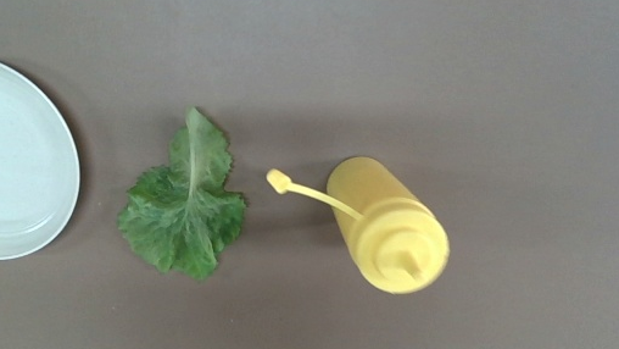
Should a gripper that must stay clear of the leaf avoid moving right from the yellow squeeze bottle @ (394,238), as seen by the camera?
no
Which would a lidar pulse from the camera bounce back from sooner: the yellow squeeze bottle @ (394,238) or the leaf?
the yellow squeeze bottle
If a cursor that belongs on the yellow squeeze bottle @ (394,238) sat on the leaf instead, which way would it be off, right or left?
left
